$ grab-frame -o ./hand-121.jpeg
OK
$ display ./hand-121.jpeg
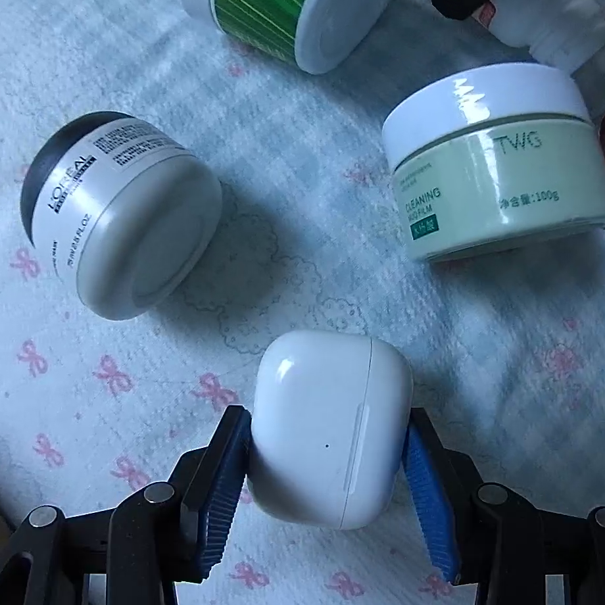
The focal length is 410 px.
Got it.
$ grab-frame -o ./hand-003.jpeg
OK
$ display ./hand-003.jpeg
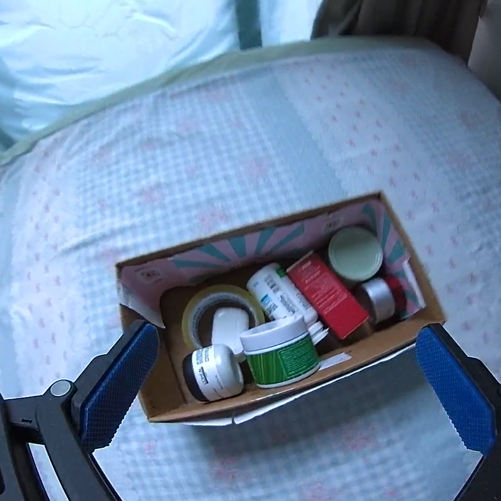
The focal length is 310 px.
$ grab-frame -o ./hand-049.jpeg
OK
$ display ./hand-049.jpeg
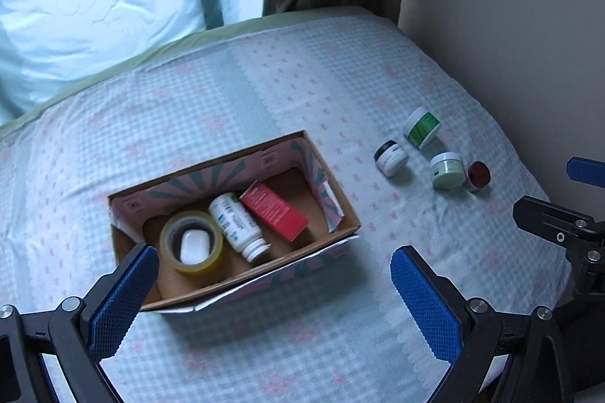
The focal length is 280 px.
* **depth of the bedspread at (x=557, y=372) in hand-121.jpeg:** 5.3 inches.
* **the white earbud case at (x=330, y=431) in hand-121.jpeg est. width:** 1.6 inches.
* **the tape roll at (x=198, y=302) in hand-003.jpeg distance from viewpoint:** 13.6 inches.
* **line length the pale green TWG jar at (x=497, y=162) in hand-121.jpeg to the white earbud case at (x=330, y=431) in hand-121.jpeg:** 3.1 inches.
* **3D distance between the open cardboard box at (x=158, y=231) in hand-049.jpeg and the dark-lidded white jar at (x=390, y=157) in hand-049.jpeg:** 16.3 inches.
